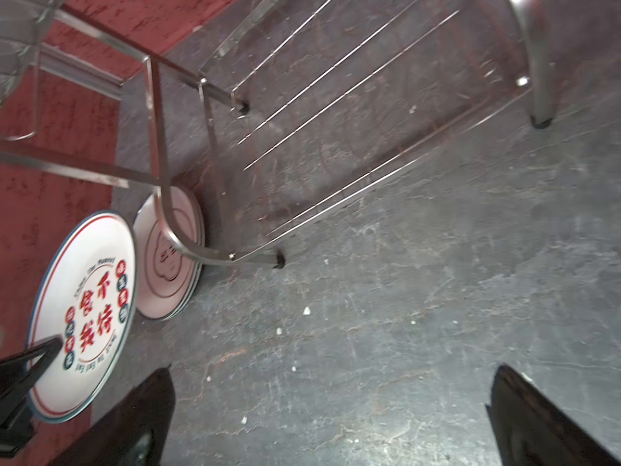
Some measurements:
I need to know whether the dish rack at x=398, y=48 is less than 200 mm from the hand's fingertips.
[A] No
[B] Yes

[A] No

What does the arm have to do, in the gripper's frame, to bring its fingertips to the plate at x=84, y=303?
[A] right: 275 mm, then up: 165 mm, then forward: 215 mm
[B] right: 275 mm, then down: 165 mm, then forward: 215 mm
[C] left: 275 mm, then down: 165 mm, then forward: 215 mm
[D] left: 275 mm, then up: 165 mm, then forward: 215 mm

[C] left: 275 mm, then down: 165 mm, then forward: 215 mm

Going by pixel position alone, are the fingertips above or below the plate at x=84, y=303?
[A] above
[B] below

[B] below

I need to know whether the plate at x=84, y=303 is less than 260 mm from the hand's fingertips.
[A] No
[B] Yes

[A] No

